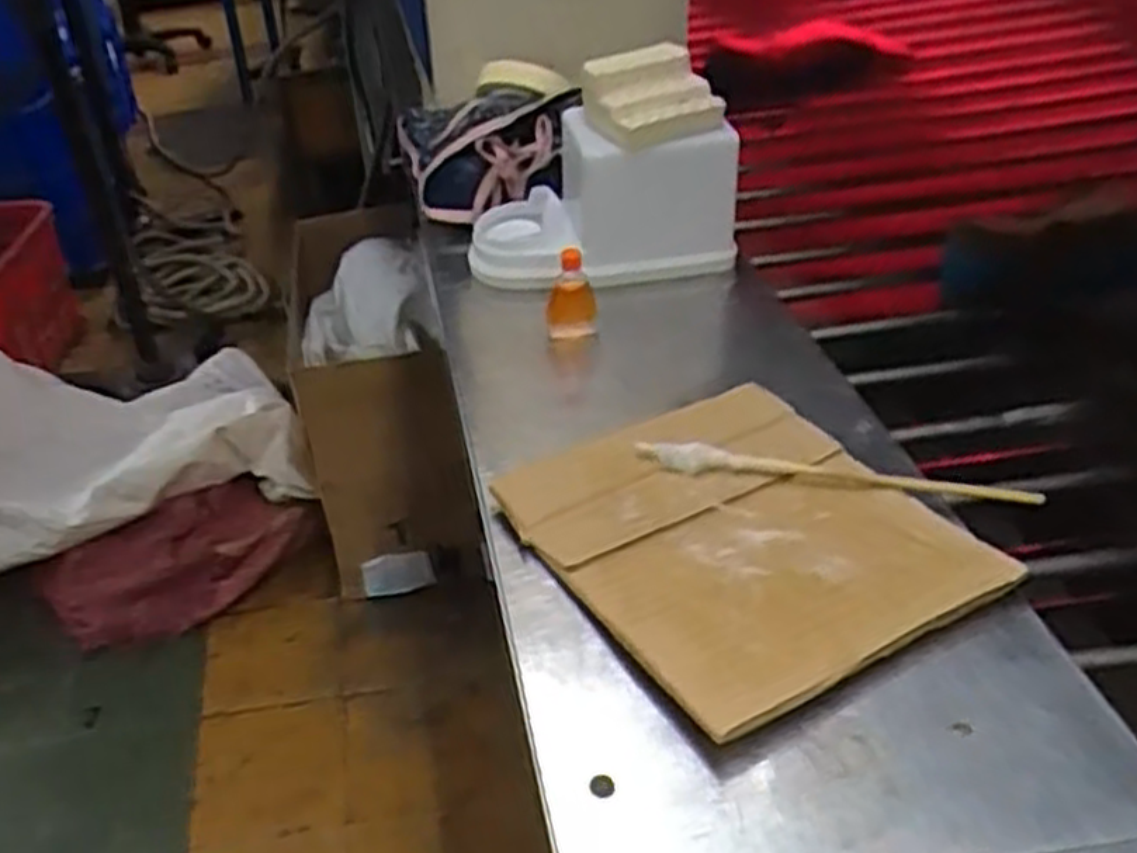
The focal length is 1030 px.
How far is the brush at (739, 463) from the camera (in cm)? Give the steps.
Edges: (638, 456), (1041, 493)
Real span across the line of sight ≈ 21.3 cm
Apparent span = √((1041 − 638)² + (493 − 456)²) = 405 px
Depth = focal length × real span / apparent span = 1030 × 21.3 / 405 = 54.2 cm
